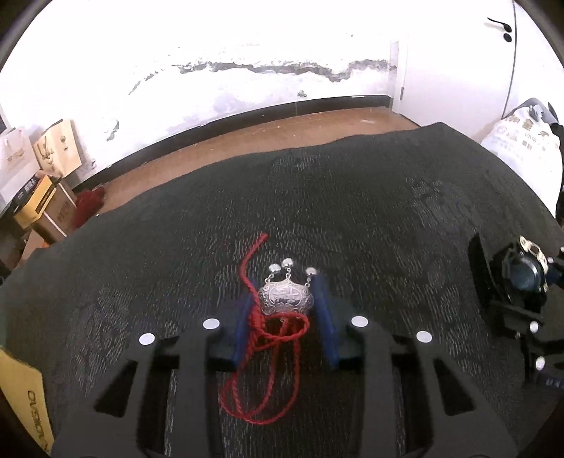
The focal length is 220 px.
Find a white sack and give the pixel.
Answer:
(522,141)

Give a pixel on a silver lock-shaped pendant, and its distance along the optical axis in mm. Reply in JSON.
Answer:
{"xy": [286, 299], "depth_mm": 113}

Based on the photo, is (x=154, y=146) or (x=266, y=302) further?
(x=154, y=146)

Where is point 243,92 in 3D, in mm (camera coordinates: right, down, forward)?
(-232, -816, 1104)

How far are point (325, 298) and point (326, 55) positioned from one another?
1514 mm

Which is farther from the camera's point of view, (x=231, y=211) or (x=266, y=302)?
(x=231, y=211)

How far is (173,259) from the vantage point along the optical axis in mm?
150

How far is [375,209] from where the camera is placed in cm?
16.5

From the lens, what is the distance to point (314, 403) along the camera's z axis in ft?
0.281

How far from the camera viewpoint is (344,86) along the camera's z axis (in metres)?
1.247

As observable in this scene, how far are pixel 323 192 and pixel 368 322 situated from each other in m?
0.126

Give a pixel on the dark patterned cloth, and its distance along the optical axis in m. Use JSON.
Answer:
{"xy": [353, 211], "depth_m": 0.166}

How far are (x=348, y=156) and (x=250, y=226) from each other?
130 millimetres

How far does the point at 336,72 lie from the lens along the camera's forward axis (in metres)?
1.157

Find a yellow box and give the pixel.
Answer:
(21, 398)

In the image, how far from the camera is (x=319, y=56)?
41.22 inches

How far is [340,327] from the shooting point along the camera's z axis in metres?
0.077

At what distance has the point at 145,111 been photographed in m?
0.943

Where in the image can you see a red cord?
(257, 322)

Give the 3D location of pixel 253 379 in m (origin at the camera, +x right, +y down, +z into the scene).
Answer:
(-0.016, 0.083, 0.097)

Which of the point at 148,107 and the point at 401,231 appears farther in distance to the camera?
the point at 148,107

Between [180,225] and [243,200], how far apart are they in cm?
5.9
